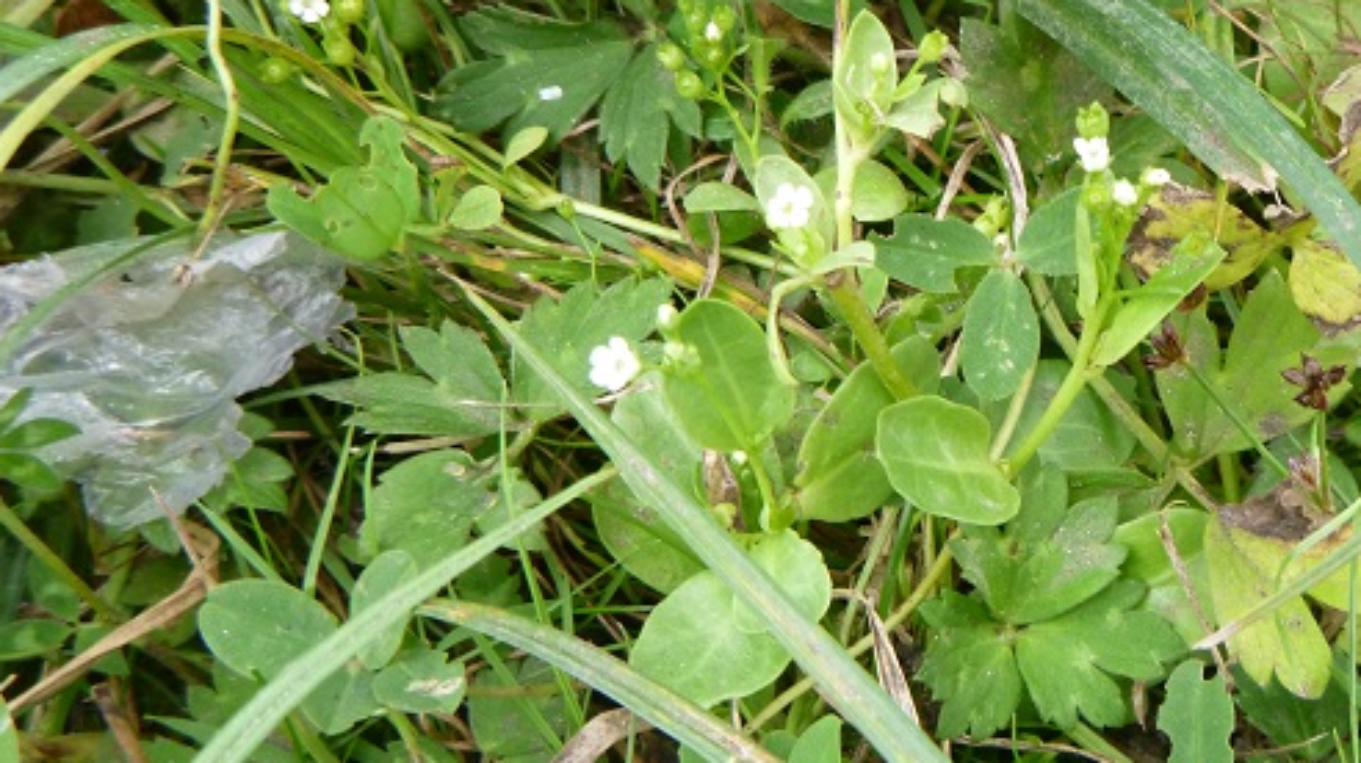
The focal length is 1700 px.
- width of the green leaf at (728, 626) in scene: 13 millimeters
